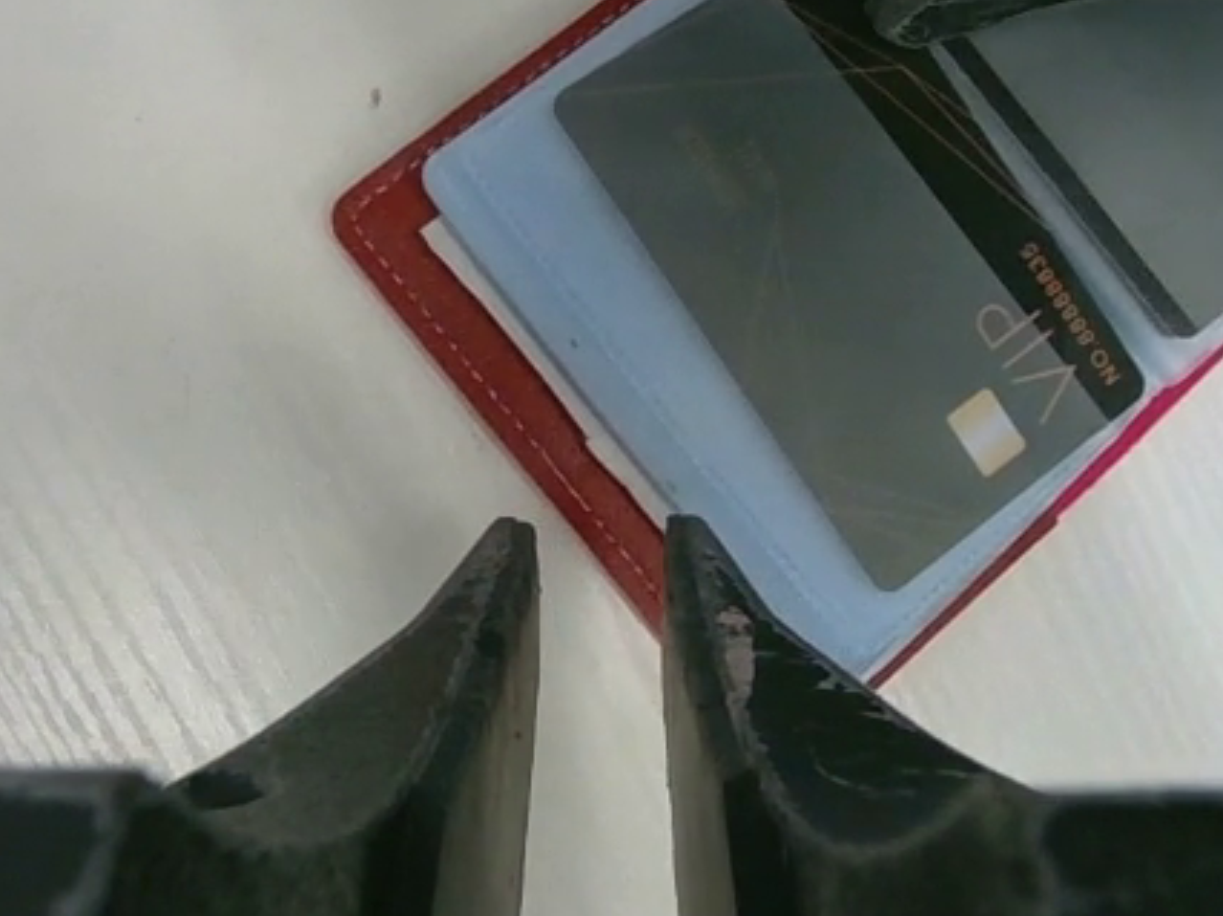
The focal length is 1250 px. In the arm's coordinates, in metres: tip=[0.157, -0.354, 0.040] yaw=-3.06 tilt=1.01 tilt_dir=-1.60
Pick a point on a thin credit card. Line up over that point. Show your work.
Thin credit card: pixel (785, 147)
Going straight down, the gripper lands at: (565, 547)
Gap right in the picture ≈ 0.031 m
Gap up in the picture ≈ 0.057 m
Picture right, in the arm's axes = (cos(yaw), sin(yaw)) = (cos(-3.06), sin(-3.06)) = (-0.997, -0.082)
Picture up, in the arm's axes = (-sin(yaw), cos(yaw)) = (0.082, -0.997)
Move = gap right × picture right + gap up × picture up = 0.031 × (-0.997, -0.082) + 0.057 × (0.082, -0.997) = (-0.026, -0.059) m
New position = tip + move = (0.157, -0.354) + (-0.026, -0.059) = (0.131, -0.413) m
Length of the move = √((-0.026)² + (-0.059)²) = 0.064 m
Already lined up (within 0.02 m)? 0.064 ≥ 0.02, so no
